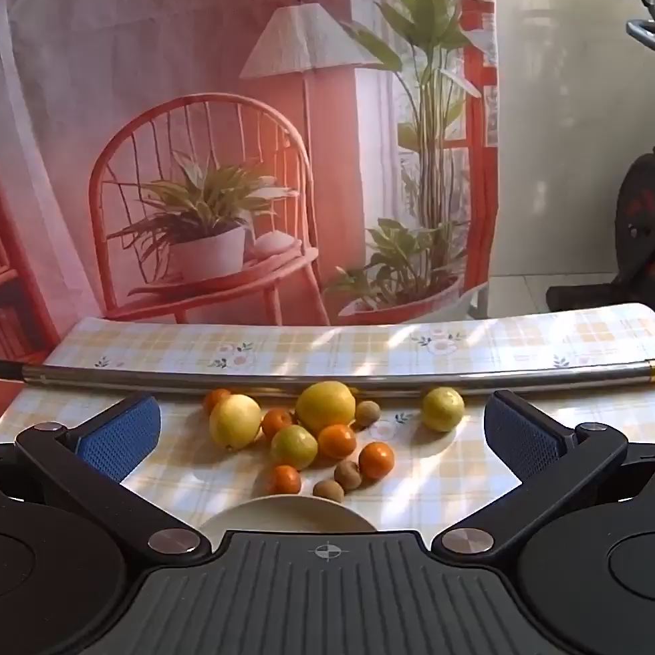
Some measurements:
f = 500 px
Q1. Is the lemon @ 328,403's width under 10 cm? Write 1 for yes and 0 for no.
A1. 1

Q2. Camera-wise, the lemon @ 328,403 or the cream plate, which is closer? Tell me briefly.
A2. It's the cream plate.

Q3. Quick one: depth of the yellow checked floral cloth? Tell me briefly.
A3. 45.5 cm from the camera.

